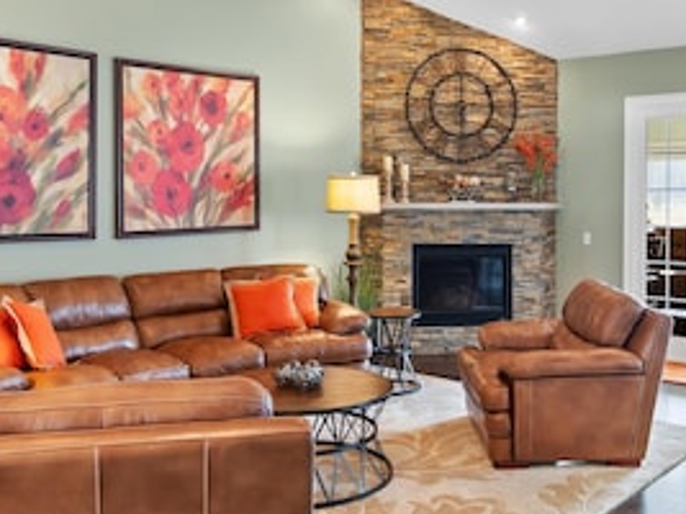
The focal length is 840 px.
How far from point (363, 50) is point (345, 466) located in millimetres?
4276

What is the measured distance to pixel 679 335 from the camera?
7.24m

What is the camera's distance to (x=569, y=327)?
5.19 meters

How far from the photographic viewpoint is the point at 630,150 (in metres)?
7.40

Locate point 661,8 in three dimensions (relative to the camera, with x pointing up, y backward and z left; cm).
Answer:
(200, -643, -258)

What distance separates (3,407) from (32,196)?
137 inches

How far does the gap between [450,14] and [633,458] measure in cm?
457

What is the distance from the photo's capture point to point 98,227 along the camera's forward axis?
592cm

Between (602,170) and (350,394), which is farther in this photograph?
(602,170)

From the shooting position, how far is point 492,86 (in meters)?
7.80

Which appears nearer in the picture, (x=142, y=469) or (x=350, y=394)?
(x=142, y=469)

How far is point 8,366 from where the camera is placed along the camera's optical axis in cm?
470

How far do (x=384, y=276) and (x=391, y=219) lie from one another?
20.2 inches

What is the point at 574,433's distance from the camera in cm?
437

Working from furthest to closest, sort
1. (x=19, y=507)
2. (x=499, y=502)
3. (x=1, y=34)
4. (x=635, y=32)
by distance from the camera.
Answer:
(x=635, y=32) → (x=1, y=34) → (x=499, y=502) → (x=19, y=507)

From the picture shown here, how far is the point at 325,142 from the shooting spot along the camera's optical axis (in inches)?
289

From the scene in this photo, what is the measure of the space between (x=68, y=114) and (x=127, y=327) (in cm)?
146

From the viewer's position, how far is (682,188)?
23.3 ft

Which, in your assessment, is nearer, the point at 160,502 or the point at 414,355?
the point at 160,502

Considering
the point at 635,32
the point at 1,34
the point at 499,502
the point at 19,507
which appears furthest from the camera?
the point at 635,32

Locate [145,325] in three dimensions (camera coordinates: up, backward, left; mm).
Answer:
(-436, -5755, 1283)

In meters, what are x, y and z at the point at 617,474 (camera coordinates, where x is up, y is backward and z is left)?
(-1.11, -4.28, -1.42)

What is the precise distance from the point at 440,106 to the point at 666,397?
334 centimetres
